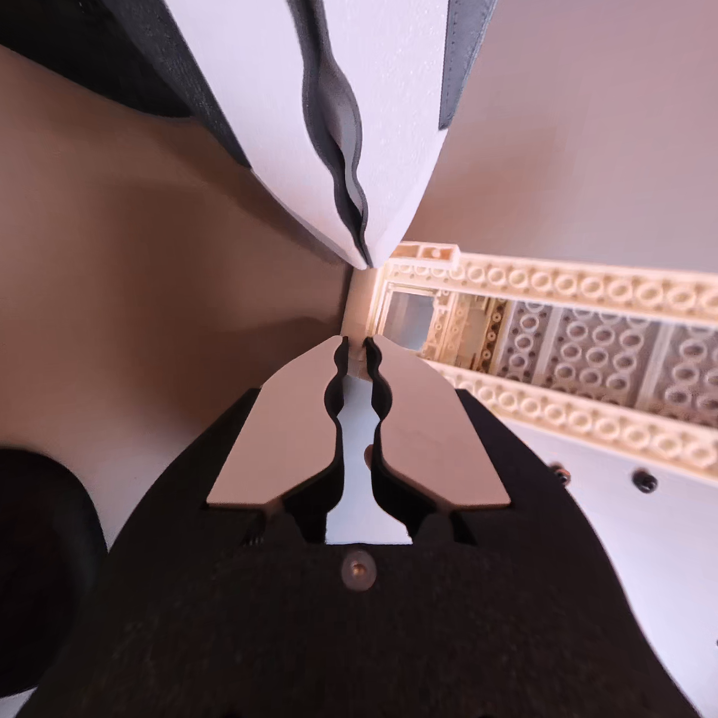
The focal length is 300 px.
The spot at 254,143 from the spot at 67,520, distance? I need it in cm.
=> Approx. 19.6 cm.
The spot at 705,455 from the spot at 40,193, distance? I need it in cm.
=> Approx. 29.4 cm.
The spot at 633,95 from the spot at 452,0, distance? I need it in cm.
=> Approx. 16.0 cm.
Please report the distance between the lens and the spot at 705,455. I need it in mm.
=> Approx. 96 mm.
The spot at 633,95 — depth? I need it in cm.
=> Approx. 15.2 cm.
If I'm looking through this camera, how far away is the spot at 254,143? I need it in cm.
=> Approx. 8.8 cm.
